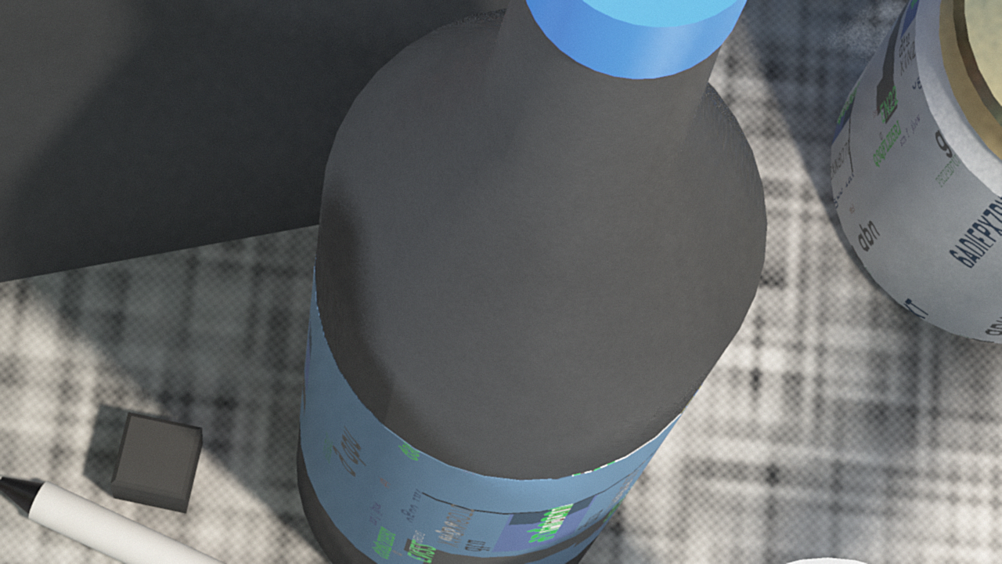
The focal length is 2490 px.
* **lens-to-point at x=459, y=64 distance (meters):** 0.38
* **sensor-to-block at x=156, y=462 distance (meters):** 0.57
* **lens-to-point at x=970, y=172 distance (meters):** 0.54
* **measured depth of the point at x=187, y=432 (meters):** 0.58
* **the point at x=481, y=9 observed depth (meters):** 0.50
